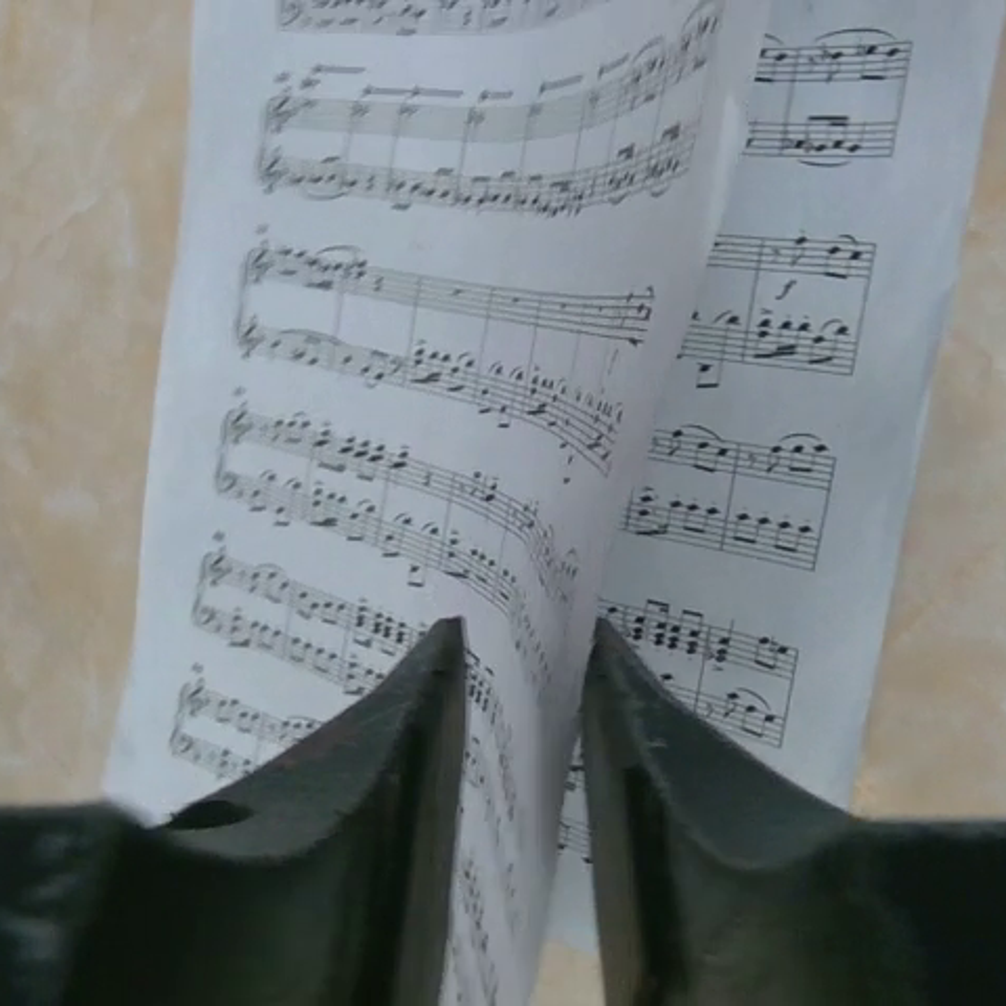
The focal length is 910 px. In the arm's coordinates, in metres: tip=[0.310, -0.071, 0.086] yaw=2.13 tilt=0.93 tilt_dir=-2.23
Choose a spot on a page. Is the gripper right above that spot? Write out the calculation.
Page: at (753, 564)
Where the gripper would land: (654, 593)
Gap right in the picture ≈ 0.023 m
Gap up in the picture ≈ 0.007 m
Picture right, in the arm's axes = (cos(yaw), sin(yaw)) = (cos(2.13), sin(2.13)) = (-0.531, 0.848)
Picture up, in the arm's axes = (-sin(yaw), cos(yaw)) = (-0.848, -0.531)
Move = gap right * picture right + gap up * picture up = 0.023 * (-0.531, 0.848) + 0.007 * (-0.848, -0.531) = (-0.018, 0.016) m
New position = tip + move = (0.310, -0.071) + (-0.018, 0.016) = (0.292, -0.055) m
Distance to move = sqrt((-0.018)^2 + 0.016^2) = 0.024 m
Lined up (within 0.02 m)? 0.024 >= 0.02, so no
